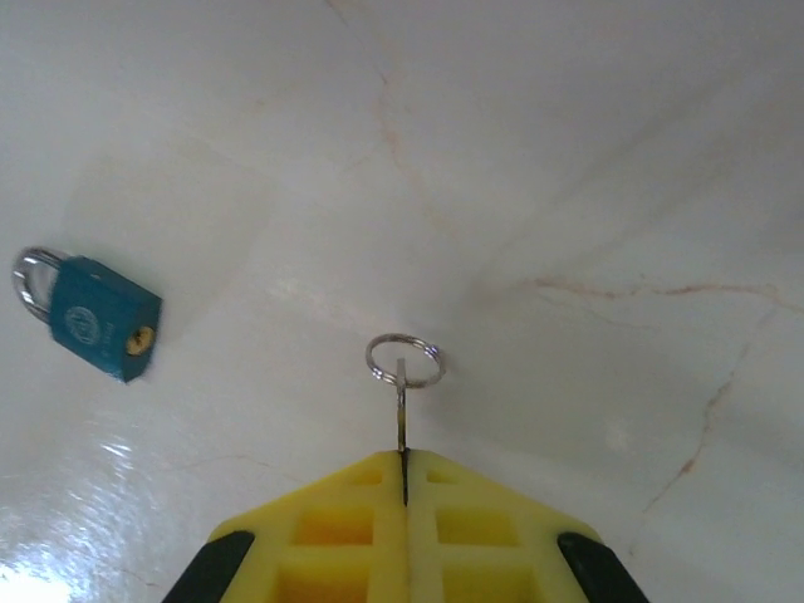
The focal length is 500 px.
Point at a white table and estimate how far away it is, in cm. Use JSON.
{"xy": [565, 151], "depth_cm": 8.1}
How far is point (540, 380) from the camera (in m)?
0.095
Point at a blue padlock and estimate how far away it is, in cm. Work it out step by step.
Pixel: (99, 320)
Edges: (63, 344), (107, 267)
Size in the image = √((107 - 63)² + (344 - 267)²) = 89 px
Physical size ≈ 2.3 cm
Depth = focal length × physical size / size in the image = 500 × 2.3 / 89 = 12.9 cm
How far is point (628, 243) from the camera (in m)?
0.082
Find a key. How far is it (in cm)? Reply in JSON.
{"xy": [400, 421], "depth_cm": 10.5}
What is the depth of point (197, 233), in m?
0.112
